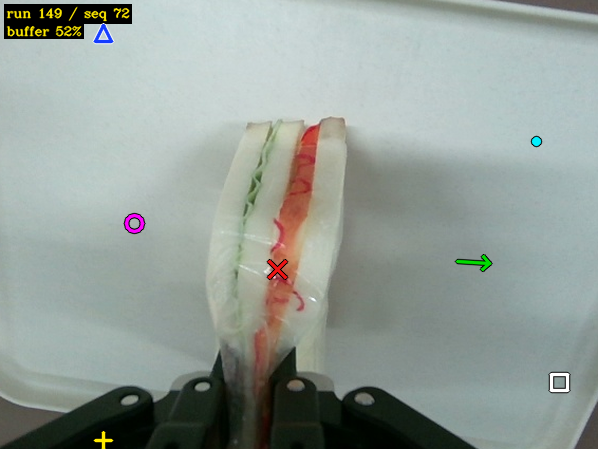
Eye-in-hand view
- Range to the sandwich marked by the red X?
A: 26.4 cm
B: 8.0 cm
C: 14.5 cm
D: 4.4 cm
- C
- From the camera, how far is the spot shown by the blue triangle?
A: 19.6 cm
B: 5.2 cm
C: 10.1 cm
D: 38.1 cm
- A
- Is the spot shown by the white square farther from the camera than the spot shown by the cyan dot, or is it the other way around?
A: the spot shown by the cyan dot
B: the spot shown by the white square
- B
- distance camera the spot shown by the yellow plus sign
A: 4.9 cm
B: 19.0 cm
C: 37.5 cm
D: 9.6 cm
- D
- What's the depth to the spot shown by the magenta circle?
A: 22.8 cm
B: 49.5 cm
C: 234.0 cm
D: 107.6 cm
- A
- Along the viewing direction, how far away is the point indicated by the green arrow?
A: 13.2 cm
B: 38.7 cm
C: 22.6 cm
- C
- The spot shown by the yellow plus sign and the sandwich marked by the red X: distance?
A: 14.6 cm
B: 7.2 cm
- B
